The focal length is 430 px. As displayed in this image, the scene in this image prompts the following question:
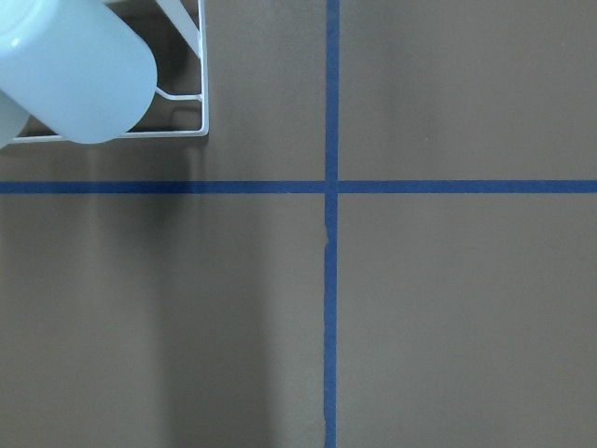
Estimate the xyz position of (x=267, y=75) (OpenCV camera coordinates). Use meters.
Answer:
(-0.025, -0.114, 0.333)

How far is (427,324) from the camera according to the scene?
0.333 meters

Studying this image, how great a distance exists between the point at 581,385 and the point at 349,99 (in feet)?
0.928

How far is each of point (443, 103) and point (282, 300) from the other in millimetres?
195

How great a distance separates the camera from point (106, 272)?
342 mm

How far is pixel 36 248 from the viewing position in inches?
13.53

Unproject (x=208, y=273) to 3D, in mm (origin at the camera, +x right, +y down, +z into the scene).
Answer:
(-72, 40, 339)

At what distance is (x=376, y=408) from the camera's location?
13.24 inches

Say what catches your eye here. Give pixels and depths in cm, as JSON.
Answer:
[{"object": "pale cup", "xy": [79, 70], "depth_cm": 20.3}]

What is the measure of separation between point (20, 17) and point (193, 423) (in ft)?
0.972

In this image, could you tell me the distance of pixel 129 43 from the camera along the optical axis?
9.00 inches

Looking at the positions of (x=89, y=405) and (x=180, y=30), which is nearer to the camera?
(x=180, y=30)

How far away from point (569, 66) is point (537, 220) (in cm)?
11.8

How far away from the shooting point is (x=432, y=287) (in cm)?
33.2

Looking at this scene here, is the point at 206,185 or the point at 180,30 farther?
the point at 206,185

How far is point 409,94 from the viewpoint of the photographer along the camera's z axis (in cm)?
32.9

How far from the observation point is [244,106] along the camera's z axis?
0.334 meters
